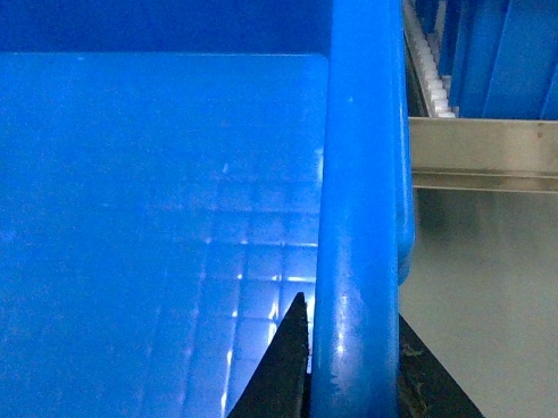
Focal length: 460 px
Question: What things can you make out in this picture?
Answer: Blue surfaces, a pale horizontal bar, a black pointed shape, grey floor

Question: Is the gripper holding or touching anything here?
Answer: A large blue object sits right up against the dark gripper-like part, but it's not clear whether it is being held.

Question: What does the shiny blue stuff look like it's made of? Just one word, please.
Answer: Plastic

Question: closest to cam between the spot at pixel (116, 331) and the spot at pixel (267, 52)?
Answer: the spot at pixel (116, 331)

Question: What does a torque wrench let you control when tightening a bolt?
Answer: How much turning force is applied

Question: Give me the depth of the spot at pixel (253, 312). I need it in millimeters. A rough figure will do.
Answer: 239 millimetres

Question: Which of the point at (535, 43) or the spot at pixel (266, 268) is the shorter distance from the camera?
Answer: the spot at pixel (266, 268)

